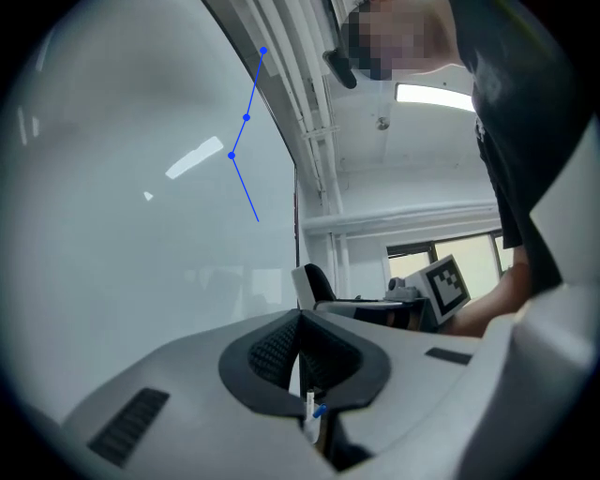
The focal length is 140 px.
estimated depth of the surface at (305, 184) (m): 2.35
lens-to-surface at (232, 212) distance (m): 0.18
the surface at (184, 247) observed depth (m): 0.11
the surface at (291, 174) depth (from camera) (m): 0.48
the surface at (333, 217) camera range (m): 1.73
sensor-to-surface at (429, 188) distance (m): 1.86
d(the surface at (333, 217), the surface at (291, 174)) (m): 1.32
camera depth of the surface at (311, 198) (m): 2.36
